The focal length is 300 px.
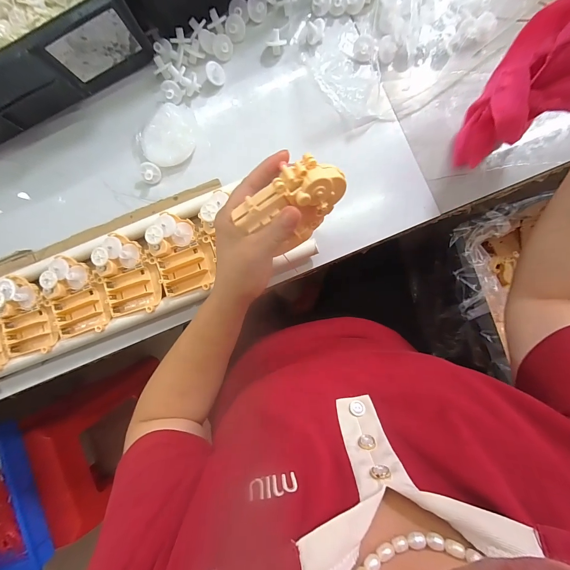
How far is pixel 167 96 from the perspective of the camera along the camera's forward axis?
0.39 metres

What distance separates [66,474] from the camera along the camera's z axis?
0.78 m

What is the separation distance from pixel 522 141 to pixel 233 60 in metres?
0.39

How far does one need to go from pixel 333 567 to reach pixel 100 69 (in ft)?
1.82

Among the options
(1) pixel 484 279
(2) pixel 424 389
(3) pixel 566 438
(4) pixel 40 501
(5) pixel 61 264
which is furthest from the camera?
(4) pixel 40 501

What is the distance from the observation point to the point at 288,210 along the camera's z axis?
242 millimetres

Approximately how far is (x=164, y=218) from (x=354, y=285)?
0.42m

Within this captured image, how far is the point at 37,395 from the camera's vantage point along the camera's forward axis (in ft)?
3.40

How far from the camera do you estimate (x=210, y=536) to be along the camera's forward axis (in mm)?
174

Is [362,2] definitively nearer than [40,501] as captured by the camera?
Yes

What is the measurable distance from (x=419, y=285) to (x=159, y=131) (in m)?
0.58

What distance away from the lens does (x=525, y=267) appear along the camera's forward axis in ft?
1.03

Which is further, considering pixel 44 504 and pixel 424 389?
pixel 44 504

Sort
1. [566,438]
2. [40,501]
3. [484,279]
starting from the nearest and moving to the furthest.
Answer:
[566,438] < [484,279] < [40,501]

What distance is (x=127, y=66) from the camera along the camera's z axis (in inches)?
15.71

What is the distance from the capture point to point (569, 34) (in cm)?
24.1

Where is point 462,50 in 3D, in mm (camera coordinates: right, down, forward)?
(222, -293, 372)

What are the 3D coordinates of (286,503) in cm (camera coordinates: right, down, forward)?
(0.1, 14.0, 19.0)

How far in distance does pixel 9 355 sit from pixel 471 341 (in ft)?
2.29

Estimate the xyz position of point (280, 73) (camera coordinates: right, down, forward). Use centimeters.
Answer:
(-0.7, -28.4, 39.9)

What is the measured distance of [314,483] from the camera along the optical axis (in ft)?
0.65

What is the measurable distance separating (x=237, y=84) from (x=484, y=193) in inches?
14.05

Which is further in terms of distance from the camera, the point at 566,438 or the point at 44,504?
the point at 44,504
